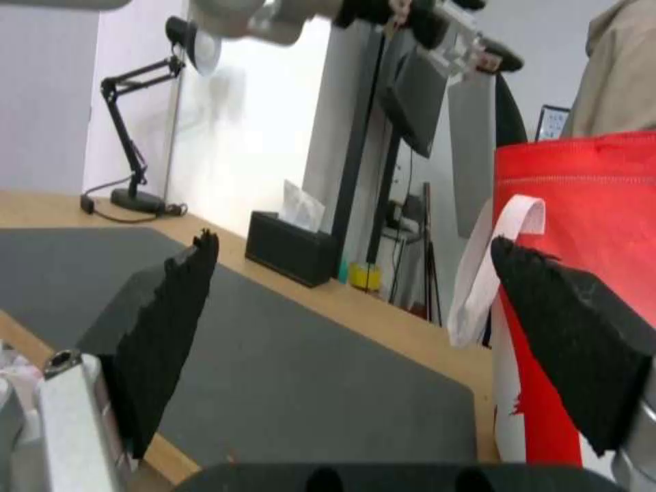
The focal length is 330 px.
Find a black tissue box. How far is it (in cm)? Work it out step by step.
Pixel: (299, 253)
Opposite edges: (249, 232), (334, 266)
Span in pixels = √((334 - 249)² + (266 - 232)²) = 92 px
Real span ≈ 23.6 cm
Distance = focal length × real span / span in pixels = 330 × 23.6 / 92 = 84.7 cm
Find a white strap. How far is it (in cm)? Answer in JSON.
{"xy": [523, 216], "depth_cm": 25.4}
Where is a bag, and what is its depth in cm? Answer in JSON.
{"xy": [591, 188], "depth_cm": 23.1}
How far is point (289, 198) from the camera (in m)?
0.863
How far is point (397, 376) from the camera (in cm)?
51.9
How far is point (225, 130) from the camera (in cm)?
108.4
